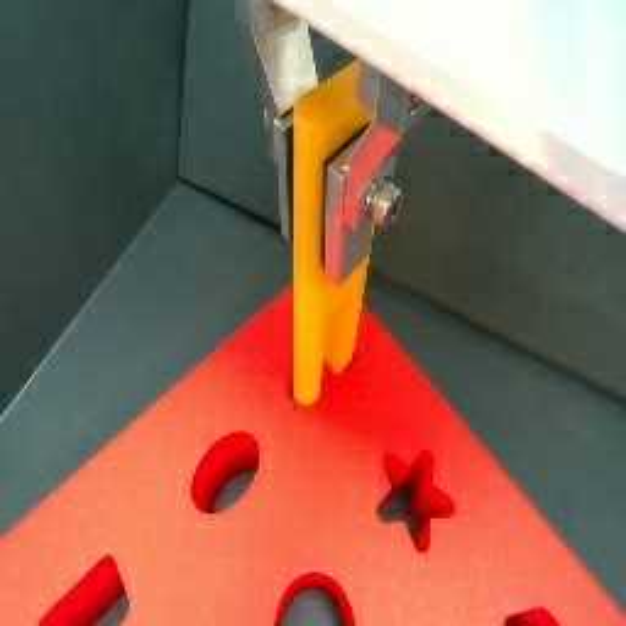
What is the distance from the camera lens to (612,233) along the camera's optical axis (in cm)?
24.4

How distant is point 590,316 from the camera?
254 millimetres

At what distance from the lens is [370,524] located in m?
0.184

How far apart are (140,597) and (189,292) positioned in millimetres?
173

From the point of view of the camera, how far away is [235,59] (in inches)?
12.50

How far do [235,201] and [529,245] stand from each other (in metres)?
0.232

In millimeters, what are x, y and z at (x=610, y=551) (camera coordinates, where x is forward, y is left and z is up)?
(222, -178, -105)

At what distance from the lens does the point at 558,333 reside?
262 millimetres

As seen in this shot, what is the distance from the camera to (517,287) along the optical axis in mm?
268

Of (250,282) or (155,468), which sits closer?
(155,468)

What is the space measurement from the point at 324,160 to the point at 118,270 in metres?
0.247

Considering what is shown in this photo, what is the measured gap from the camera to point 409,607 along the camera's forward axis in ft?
0.544

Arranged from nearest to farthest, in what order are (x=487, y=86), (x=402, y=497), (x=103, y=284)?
(x=487, y=86) → (x=402, y=497) → (x=103, y=284)

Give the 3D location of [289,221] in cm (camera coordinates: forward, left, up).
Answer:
(14.7, 0.6, 2.6)

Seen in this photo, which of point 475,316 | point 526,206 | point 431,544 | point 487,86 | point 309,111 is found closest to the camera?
point 487,86

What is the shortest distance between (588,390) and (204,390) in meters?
0.261

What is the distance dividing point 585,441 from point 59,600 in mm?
306

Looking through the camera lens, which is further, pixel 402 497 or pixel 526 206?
pixel 526 206

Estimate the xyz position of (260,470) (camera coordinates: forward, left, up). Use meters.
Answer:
(0.195, 0.023, -0.061)

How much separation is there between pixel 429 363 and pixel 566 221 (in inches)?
4.50

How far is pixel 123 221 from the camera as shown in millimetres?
313

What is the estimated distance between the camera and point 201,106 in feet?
1.097
